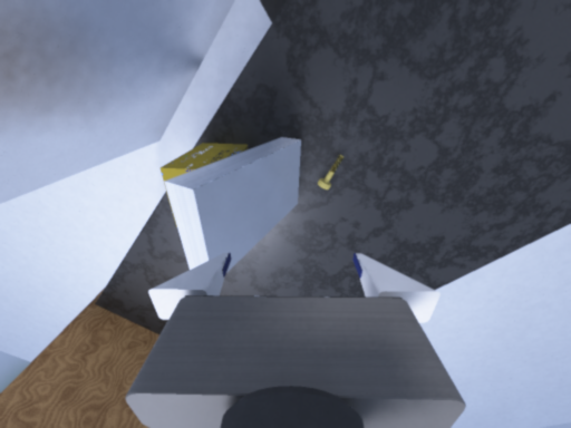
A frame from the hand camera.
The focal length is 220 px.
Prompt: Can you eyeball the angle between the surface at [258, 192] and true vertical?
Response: 23°.

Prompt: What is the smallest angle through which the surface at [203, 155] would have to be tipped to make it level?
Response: 90°.

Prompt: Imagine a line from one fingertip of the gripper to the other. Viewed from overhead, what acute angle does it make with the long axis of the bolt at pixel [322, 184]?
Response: 64°.

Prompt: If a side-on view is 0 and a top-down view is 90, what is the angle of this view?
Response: 59°.

